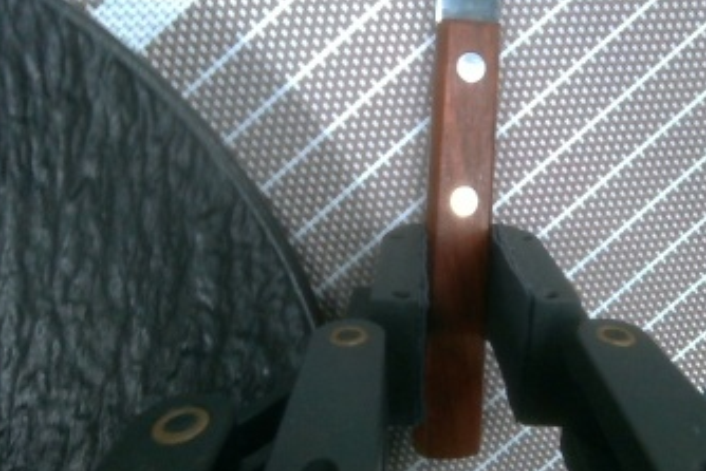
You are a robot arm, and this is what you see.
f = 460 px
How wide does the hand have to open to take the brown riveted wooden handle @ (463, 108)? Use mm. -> 11 millimeters
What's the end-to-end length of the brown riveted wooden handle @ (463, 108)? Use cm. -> 8.2 centimeters
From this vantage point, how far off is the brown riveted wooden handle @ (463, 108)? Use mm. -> 82 millimeters
